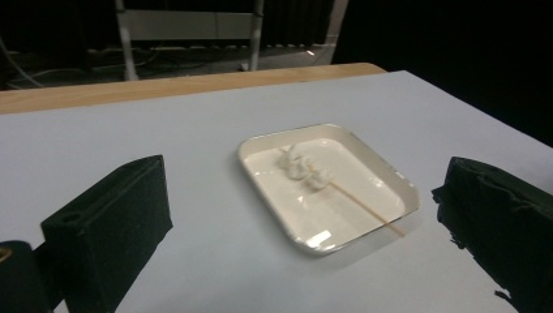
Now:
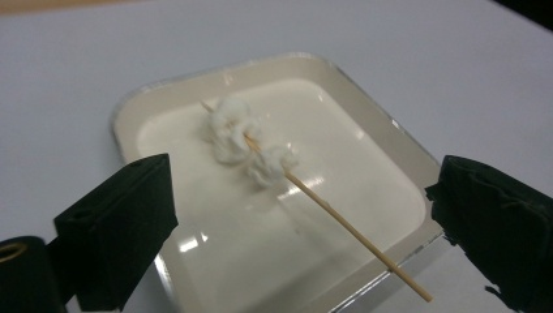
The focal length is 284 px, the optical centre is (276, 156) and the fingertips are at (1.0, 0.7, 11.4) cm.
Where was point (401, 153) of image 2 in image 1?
[390, 179]
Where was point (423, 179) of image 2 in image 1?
[404, 194]
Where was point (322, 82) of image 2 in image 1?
[341, 140]
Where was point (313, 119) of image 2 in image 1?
[339, 159]
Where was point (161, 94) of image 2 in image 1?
[258, 142]
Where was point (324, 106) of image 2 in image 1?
[343, 153]
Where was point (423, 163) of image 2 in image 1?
[403, 185]
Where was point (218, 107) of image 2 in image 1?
[290, 149]
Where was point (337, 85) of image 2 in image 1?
[350, 142]
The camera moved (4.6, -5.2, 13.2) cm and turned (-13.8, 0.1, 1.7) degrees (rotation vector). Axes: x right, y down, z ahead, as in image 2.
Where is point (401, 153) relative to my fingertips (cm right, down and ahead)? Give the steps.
Same point in image 1: (390, 179)
Lens distortion: small
Without the rotation = (390, 179) rotated by (13.8, -0.1, -1.7) degrees = (390, 107)
Shift in y = 107 − 153 = -46 px
Pixels from centre = 107 − 156 = -49 px
Depth = (focal length × move down − pixels from centre × move ahead) ÷ shift = (284 × (-5.2) − (-49) × 13.2) ÷ (-46) = (-1476.8 − (-646.8)) ÷ (-46) = -830 ÷ (-46) = 18.0 cm
Right of the camera = (x − centre x) × depth ÷ focal length = (401 − 276) × 18.0 ÷ 284 = 7.9 cm
Down from the camera = (y − centre y) × depth ÷ focal length = (153 − 156) × 18.0 ÷ 284 = -0.2 cm
Offset = (right, down, depth) − fingertips = (7.9, -0.2, 18.0) − (1.0, 0.7, 11.4) = (6.9, -0.9, 6.6) cm
Is that point where the fingertips would close? no
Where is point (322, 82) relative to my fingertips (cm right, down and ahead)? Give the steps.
Same point in image 1: (341, 140)
Lens distortion: small
Without the rotation = (341, 140) rotated by (13.8, -0.1, -1.7) degrees = (342, 67)
Shift in x = 342 − 322 = 20 px
Pixels from centre = 342 − 276 = 66 px
Depth = (focal length × move right − pixels from centre × move ahead) ÷ shift = (284 × 4.6 − 66 × 13.2) ÷ 20 = (1306.4 − 871.2) ÷ 20 = 435.2 ÷ 20 = 21.8 cm
Right of the camera = (x − centre x) × depth ÷ focal length = (322 − 276) × 21.8 ÷ 284 = 3.5 cm
Down from the camera = (y − centre y) × depth ÷ focal length = (82 − 156) × 21.8 ÷ 284 = -5.7 cm
Offset = (right, down, depth) − fingertips = (3.5, -5.7, 21.8) − (1.0, 0.7, 11.4) = (2.5, -6.4, 10.4) cm
Is that point where the fingertips would close? no
